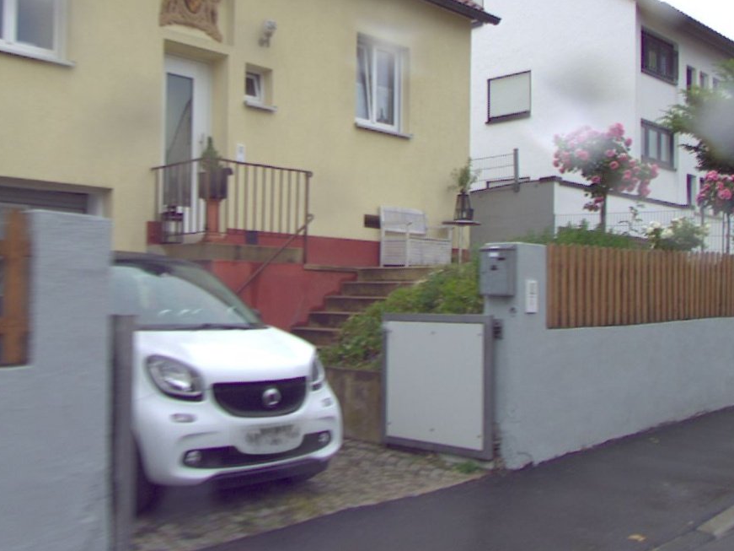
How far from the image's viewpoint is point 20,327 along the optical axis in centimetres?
351

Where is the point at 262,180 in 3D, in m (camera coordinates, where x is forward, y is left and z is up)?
(10.68, 1.35, 1.18)

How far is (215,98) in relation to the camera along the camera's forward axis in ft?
34.5

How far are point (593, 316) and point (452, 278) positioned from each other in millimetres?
1472

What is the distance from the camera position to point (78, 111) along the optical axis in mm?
8781

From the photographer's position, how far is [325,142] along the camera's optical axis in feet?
38.2

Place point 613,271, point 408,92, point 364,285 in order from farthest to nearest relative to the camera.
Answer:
point 408,92 → point 364,285 → point 613,271

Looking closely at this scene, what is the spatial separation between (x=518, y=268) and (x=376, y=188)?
6114 millimetres

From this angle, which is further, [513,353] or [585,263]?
[585,263]

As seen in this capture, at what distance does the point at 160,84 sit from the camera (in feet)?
32.6

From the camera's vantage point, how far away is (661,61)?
2160 centimetres

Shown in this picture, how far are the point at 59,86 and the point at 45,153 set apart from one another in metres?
0.74

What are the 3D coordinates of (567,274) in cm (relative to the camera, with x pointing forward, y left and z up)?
(701, -157, 0)

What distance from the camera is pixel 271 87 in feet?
36.0

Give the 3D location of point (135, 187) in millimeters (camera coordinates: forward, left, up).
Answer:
(9308, 2653, 969)

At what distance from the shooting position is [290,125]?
1113 centimetres

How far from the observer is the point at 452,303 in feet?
25.5

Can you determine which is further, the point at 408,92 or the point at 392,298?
the point at 408,92

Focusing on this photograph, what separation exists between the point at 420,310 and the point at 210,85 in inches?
200

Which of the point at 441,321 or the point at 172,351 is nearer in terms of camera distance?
the point at 172,351

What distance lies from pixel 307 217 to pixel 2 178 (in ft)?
14.1

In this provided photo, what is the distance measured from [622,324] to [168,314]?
13.7ft

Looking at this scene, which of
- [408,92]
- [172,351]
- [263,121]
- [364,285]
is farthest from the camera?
[408,92]
